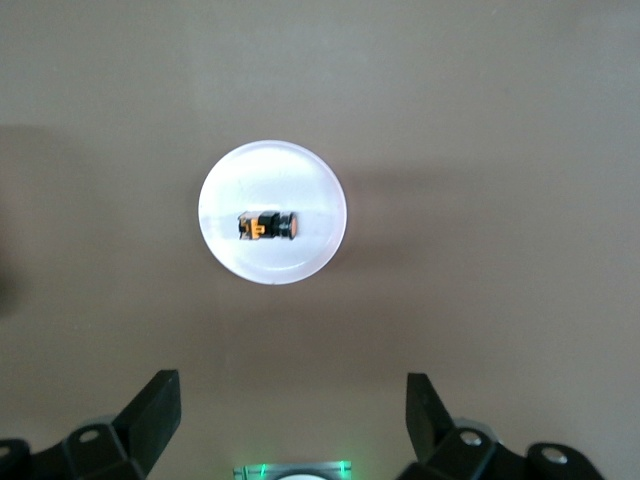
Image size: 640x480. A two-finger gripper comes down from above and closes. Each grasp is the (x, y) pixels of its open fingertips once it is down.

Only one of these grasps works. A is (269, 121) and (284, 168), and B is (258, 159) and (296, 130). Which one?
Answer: A

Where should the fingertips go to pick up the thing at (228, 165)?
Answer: [[269, 122], [279, 167]]

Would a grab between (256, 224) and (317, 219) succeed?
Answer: No

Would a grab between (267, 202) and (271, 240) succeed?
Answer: Yes

